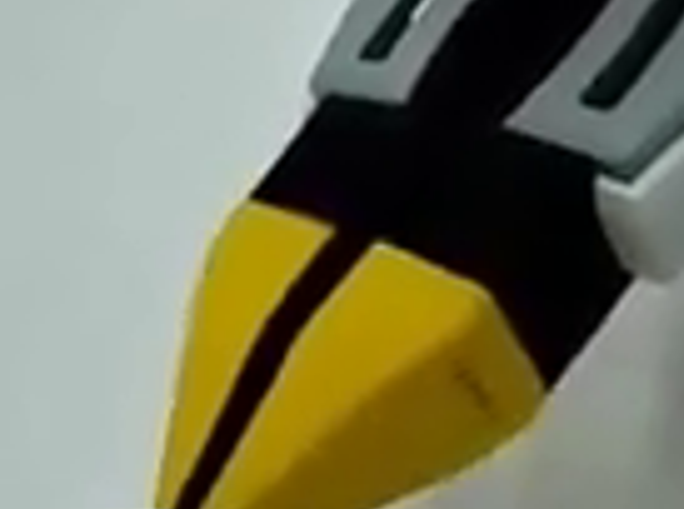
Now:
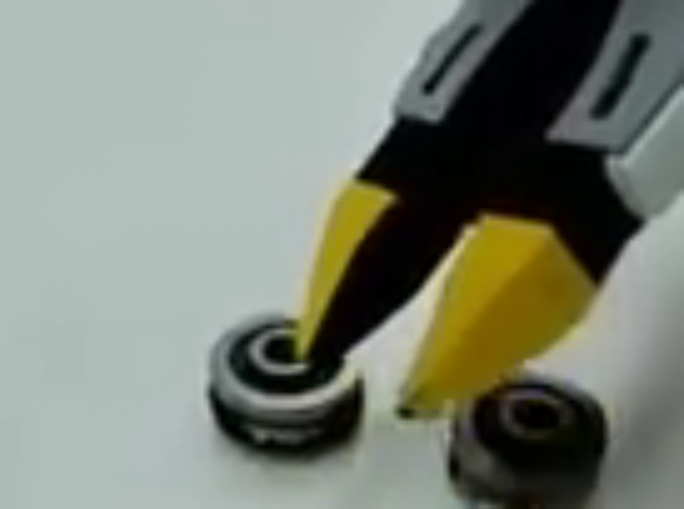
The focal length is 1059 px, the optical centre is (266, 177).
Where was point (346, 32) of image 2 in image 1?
[204, 16]
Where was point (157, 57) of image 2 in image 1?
out of view
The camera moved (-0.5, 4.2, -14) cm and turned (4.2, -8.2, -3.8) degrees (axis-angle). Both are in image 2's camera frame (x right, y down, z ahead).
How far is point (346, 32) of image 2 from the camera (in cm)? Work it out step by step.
Match in image 1: (204, 16)
Lens distortion: small
Corrected for the turn = (204, 16) rotated by (-4.2, 8.2, 3.8) degrees = (364, 96)
Disparity in y = 96 - 32 = 64 px
Pixels from centre = 96 - 177 = -81 px
Depth = (focal length * move down - pixels from centre * move ahead) / disparity = (1059 * 4.2 - (-81) * (-14)) / 64 = (4447.8 - 1134) / 64 = 3313.8 / 64 = 51.8 cm
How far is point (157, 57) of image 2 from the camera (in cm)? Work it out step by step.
Match in image 1: out of view, so can't triangulate
Estimated depth ~ 50.2 cm
